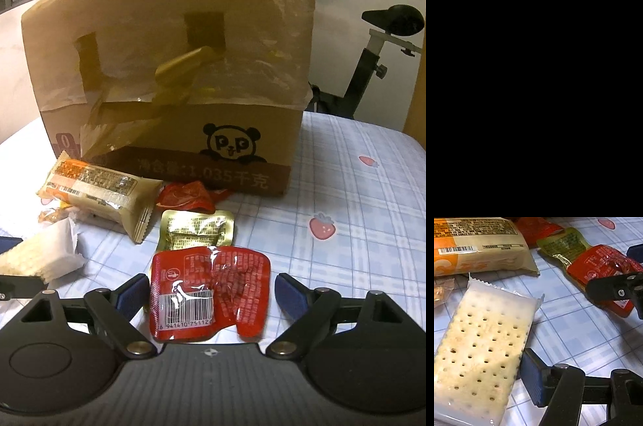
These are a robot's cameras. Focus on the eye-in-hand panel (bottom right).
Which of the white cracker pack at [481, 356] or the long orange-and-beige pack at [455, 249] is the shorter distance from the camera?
The white cracker pack.

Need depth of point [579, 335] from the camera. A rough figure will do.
Around 21cm.

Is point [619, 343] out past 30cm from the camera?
No.

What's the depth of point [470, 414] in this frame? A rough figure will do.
Around 13cm.

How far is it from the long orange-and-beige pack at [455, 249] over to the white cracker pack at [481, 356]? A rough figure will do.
Around 8cm.

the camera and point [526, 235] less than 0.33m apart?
Yes.

